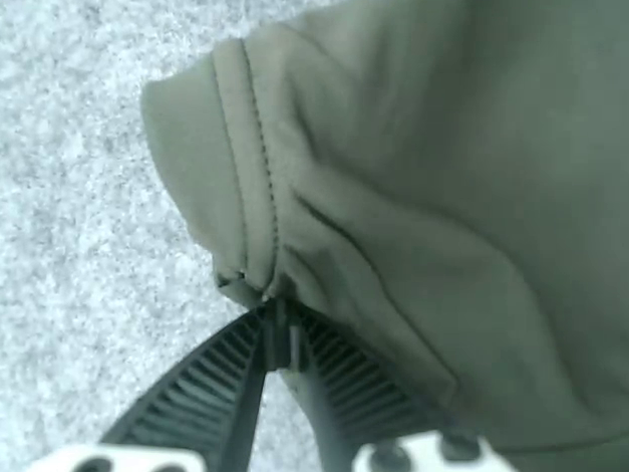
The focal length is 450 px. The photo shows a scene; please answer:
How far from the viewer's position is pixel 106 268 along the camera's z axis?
0.14 meters

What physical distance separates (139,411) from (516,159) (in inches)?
4.09

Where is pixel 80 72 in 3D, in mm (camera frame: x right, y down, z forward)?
(-69, -48, 134)

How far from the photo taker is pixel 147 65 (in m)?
0.13

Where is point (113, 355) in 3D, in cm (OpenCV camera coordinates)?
(-6.0, 3.6, 13.7)

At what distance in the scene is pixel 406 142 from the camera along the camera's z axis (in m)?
0.12

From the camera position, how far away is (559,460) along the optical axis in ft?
0.40

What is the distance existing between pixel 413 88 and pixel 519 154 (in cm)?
3.2

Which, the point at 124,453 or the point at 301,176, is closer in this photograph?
the point at 124,453

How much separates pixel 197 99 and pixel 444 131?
65mm

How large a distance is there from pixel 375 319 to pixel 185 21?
10.0 cm

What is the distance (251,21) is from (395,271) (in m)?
0.08

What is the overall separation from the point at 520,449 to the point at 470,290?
0.150ft

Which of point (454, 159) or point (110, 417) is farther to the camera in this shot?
point (110, 417)

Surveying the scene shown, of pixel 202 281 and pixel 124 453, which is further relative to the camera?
pixel 202 281

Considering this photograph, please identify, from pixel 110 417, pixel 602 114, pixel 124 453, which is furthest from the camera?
pixel 110 417

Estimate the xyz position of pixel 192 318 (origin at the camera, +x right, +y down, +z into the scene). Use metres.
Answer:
(-0.036, 0.024, 0.134)

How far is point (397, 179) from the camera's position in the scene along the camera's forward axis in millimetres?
120

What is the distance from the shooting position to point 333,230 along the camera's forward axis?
0.12 m

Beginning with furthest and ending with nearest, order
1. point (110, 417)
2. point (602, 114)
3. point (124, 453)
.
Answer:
point (110, 417) → point (602, 114) → point (124, 453)

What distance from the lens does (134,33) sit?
5.21 inches

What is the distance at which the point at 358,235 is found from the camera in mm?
119

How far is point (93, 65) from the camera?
0.438ft
